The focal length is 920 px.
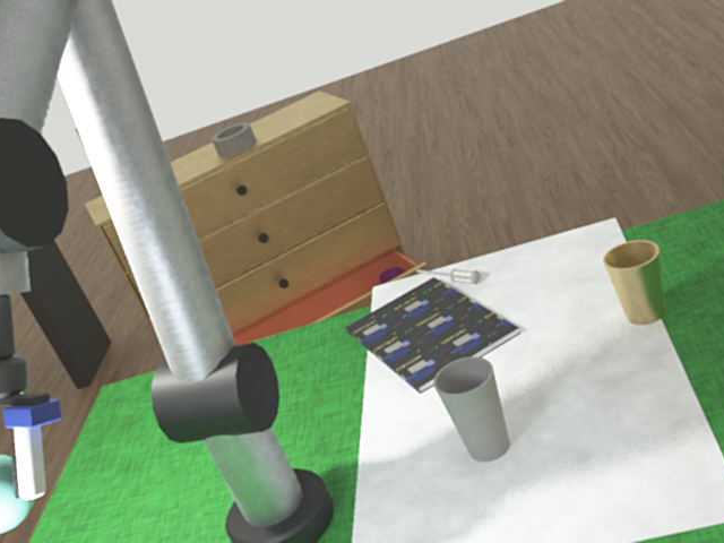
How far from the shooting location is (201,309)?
0.926 m

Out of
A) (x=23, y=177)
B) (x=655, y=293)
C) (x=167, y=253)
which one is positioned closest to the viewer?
(x=23, y=177)

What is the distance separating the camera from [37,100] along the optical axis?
711 mm

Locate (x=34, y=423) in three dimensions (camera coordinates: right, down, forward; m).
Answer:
(-0.226, 0.105, 0.635)

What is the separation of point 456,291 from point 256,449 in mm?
494

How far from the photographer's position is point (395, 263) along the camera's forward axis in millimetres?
2713

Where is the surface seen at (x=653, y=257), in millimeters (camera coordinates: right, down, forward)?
(350, -17, 1114)

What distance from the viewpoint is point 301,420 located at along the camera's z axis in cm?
124.0

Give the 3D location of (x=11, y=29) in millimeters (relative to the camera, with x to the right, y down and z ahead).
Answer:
(-276, -191, 726)

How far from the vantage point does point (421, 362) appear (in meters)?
1.238

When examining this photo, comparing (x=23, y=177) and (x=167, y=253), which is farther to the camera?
(x=167, y=253)

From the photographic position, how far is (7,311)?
2.167 feet

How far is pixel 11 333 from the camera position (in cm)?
66.5

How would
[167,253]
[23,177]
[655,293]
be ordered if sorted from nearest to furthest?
1. [23,177]
2. [167,253]
3. [655,293]

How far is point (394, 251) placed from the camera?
8.758 feet

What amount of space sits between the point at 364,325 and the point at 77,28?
669 mm

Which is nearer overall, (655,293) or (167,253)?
(167,253)

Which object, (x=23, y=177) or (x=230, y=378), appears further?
(x=230, y=378)

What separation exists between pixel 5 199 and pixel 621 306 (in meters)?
0.793

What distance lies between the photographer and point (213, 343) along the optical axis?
0.935 meters

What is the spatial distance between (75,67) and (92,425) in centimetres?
73.1

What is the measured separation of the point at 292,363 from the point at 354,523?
39.3 cm

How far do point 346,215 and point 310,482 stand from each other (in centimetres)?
152.1
